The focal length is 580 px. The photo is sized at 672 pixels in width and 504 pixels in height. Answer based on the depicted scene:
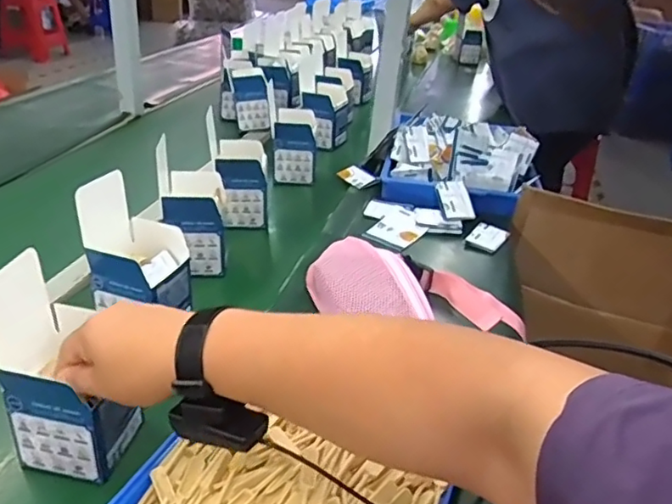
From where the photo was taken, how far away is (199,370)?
1.297 feet

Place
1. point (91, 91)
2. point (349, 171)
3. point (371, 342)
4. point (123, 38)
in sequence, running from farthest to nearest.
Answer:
point (91, 91) > point (123, 38) > point (349, 171) > point (371, 342)

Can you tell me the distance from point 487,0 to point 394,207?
95.0cm

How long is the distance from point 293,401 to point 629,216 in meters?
0.748

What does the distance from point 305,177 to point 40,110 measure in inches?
28.66

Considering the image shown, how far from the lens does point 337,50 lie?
1589 millimetres

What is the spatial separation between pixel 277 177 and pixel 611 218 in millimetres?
590

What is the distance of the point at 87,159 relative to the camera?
116.6cm

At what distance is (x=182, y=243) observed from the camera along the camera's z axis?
68.0cm

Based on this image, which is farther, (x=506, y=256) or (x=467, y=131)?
(x=467, y=131)

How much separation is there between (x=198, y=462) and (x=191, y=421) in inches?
3.32

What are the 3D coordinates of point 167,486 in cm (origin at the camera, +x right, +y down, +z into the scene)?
(-13.6, 19.0, 46.8)

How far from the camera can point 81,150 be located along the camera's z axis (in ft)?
3.807

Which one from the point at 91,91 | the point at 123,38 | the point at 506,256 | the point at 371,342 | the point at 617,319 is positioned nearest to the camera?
the point at 371,342

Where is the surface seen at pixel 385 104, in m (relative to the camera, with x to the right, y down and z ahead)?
(0.098, -0.292, 1.152)

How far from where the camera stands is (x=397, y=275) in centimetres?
70.8

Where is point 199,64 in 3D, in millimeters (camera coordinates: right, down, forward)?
(-449, -619, 1909)

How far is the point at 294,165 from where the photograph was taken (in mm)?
1102

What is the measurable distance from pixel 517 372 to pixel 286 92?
1.205 metres

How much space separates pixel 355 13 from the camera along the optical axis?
2113mm

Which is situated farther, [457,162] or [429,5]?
[429,5]

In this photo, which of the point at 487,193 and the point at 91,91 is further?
the point at 91,91

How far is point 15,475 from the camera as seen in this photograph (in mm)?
515
